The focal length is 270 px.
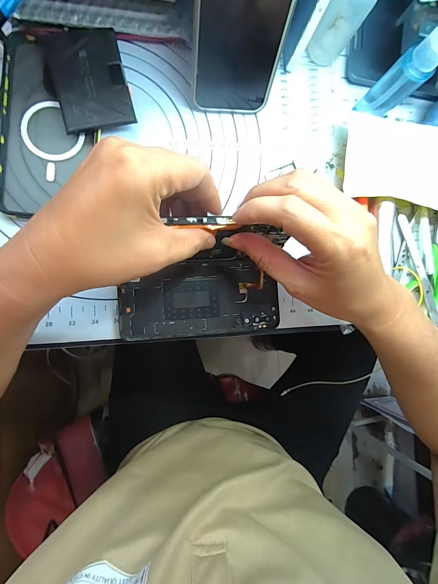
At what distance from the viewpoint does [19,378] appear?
2.072 ft

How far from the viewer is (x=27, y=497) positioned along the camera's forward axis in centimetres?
53.3

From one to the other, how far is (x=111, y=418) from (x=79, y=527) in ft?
0.915

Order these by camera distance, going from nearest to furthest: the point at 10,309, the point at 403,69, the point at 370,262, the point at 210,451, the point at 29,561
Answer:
1. the point at 10,309
2. the point at 370,262
3. the point at 29,561
4. the point at 403,69
5. the point at 210,451

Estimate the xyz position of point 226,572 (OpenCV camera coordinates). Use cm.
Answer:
(0.5, 19.8, 19.2)

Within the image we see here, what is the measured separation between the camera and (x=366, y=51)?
0.297 m

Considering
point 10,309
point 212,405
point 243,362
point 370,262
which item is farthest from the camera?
point 243,362

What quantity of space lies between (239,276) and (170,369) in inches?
12.22

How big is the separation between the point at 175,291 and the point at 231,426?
283 millimetres

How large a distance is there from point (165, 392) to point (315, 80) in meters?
0.514

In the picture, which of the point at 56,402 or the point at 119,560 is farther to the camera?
the point at 56,402

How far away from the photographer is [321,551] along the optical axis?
0.235 m

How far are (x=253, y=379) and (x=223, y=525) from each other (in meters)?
0.798

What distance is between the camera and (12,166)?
0.810 ft

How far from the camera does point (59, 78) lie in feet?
0.785

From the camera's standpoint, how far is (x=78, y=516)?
239mm

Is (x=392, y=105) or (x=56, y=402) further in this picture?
(x=56, y=402)

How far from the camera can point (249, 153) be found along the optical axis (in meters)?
0.285

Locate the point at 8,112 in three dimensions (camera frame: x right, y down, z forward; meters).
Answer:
(-0.189, -0.162, 0.245)

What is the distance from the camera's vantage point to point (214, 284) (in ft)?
0.903

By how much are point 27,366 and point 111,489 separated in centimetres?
52.6

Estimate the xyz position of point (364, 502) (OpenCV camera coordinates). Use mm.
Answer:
(572, 831, 1073)

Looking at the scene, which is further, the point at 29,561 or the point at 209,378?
the point at 209,378
